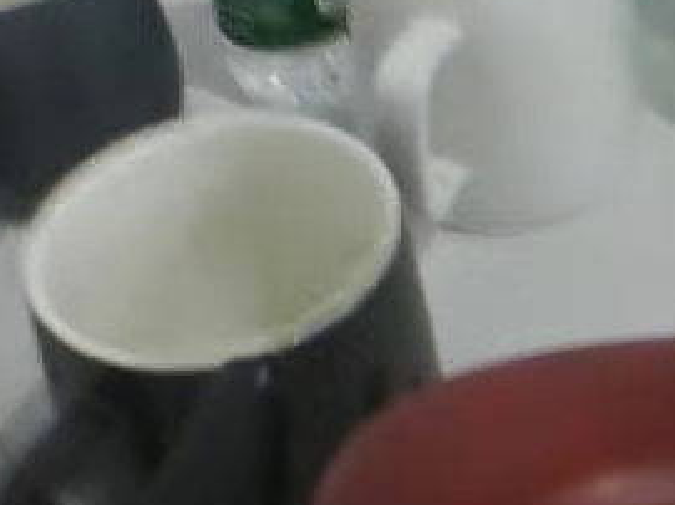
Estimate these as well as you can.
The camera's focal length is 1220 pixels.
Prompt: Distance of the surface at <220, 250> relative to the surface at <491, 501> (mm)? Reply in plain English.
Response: Roughly 231 mm.

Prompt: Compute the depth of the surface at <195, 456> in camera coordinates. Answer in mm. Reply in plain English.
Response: Estimated at 98 mm.

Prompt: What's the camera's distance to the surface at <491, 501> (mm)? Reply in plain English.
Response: That's 69 mm.

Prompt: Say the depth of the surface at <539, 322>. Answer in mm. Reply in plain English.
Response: That's 337 mm.

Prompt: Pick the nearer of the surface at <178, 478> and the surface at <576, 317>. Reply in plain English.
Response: The surface at <178, 478> is closer to the camera.

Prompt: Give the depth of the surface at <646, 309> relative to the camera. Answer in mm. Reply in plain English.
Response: Somewhere near 336 mm.

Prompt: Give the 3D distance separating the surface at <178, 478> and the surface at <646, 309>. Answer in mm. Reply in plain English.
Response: Close to 259 mm.

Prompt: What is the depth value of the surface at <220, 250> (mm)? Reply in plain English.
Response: The depth is 297 mm.

